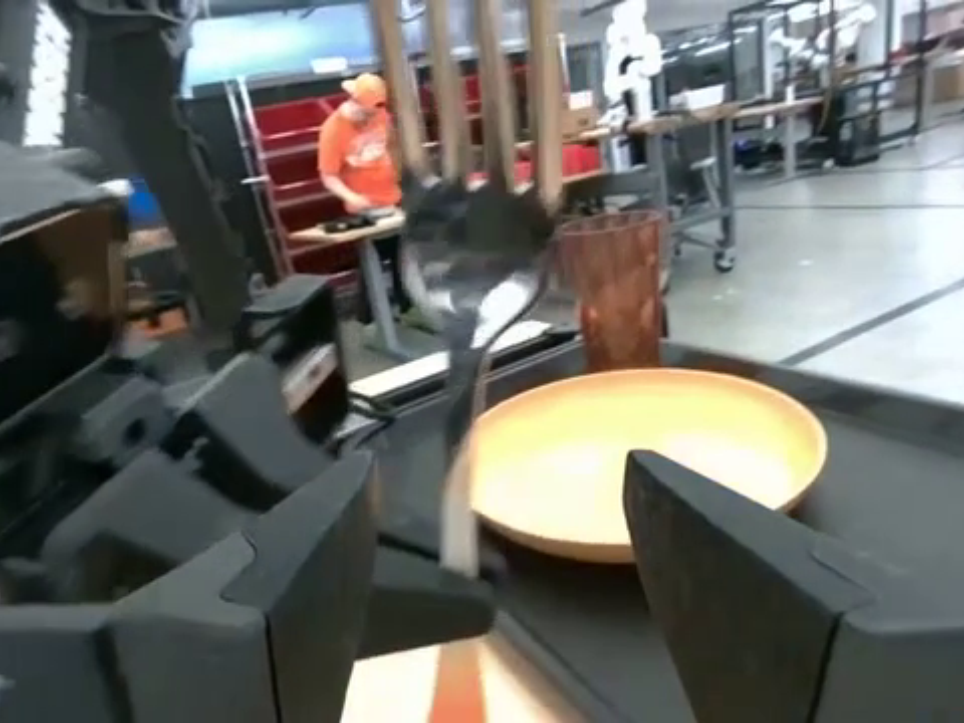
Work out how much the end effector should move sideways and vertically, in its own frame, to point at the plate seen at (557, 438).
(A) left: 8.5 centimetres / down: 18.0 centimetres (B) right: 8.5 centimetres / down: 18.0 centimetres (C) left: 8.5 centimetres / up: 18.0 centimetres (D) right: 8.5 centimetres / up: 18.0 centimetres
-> B
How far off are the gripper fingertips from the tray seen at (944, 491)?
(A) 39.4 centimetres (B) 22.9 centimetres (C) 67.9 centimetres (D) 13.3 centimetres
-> A
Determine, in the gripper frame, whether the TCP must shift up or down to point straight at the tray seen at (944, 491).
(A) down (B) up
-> A
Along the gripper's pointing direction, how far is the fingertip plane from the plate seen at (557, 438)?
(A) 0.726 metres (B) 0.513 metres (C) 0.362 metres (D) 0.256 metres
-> C
